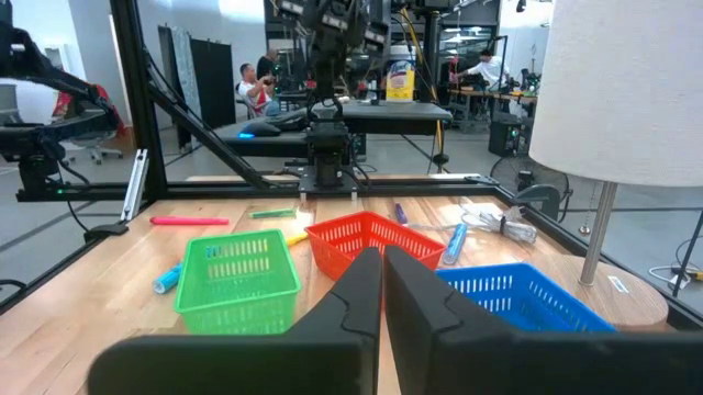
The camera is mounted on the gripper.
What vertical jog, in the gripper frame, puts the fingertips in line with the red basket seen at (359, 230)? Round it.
The gripper's vertical error to the red basket seen at (359, 230), expressed in its own frame, is 17 cm down.
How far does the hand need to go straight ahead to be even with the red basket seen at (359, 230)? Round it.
The red basket seen at (359, 230) is 38 cm ahead.
